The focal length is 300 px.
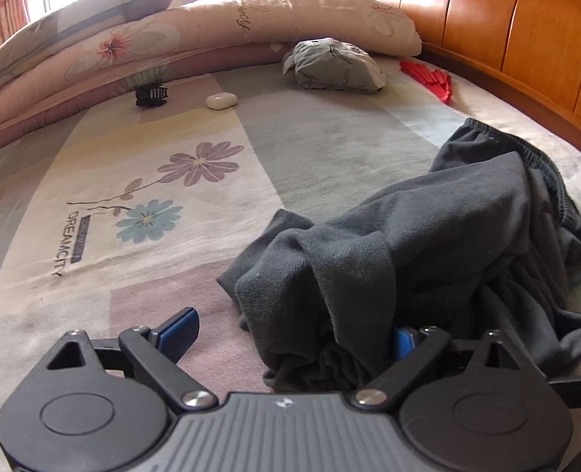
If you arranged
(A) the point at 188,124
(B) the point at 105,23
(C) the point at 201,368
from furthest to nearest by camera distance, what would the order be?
(B) the point at 105,23, (A) the point at 188,124, (C) the point at 201,368

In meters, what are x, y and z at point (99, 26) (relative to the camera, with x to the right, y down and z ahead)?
(-0.498, -0.559, 0.507)

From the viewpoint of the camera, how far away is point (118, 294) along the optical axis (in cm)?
21.2

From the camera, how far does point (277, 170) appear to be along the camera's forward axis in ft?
1.079

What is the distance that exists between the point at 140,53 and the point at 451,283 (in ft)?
2.505

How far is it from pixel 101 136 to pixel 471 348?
0.588 meters

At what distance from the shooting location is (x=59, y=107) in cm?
55.2

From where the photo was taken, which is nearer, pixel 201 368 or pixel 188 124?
pixel 201 368

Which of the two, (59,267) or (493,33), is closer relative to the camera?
(59,267)

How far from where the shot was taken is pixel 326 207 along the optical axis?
0.919 feet

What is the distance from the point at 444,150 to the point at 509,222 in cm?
23.5

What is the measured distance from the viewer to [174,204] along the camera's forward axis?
11.61 inches

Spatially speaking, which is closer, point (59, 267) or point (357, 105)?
point (59, 267)

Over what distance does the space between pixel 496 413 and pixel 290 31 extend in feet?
2.687

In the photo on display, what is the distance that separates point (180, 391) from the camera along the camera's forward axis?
0.200ft

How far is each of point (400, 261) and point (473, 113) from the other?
559 millimetres

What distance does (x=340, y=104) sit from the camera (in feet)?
1.542

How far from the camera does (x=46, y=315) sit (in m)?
0.190

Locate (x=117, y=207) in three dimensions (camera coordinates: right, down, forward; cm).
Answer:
(-19.7, -3.4, 29.5)

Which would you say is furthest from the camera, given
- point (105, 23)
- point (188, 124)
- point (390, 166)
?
point (105, 23)

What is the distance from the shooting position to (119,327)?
190 mm

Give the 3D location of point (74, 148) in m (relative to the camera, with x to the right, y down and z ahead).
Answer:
(-0.396, -0.164, 0.421)

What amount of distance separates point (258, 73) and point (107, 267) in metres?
0.583
